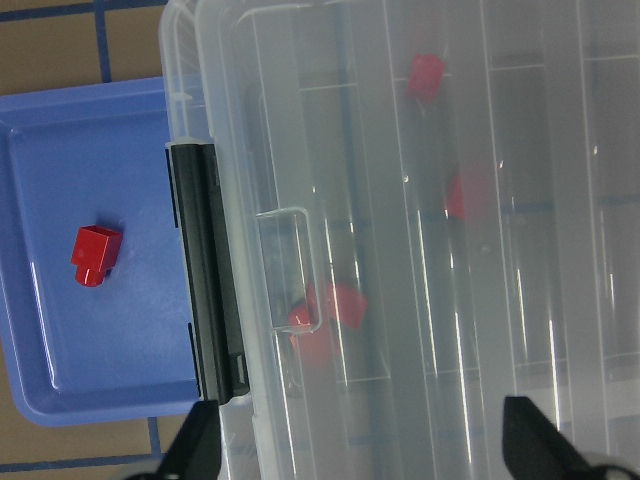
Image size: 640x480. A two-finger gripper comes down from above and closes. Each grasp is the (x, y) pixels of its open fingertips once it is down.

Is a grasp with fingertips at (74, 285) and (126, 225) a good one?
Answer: Yes

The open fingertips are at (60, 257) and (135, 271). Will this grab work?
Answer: Yes

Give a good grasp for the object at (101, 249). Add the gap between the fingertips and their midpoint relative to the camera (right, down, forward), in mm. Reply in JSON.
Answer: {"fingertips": [[79, 214], [118, 293]], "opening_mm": 88, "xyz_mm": [-224, 12, 465]}

